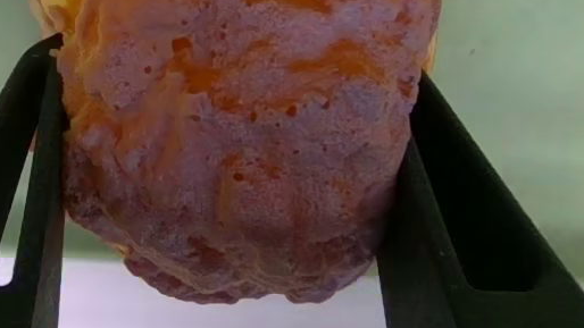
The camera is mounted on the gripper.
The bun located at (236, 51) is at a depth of 0.099 m.
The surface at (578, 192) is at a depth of 0.169 m.
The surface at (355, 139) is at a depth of 0.104 m.
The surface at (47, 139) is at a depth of 0.108 m.
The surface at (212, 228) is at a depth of 0.105 m.
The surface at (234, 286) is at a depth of 0.115 m.
